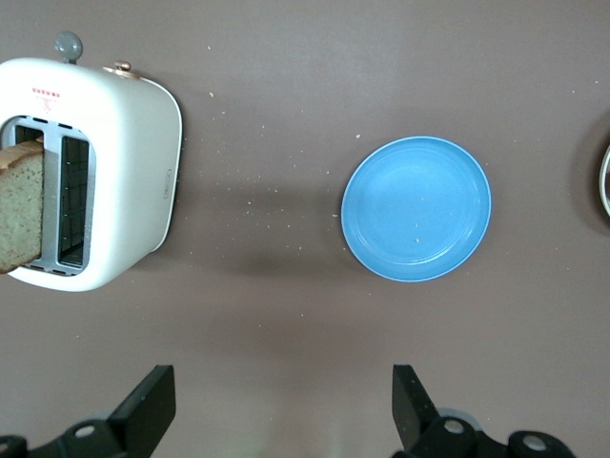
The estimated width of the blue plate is 197 millimetres.
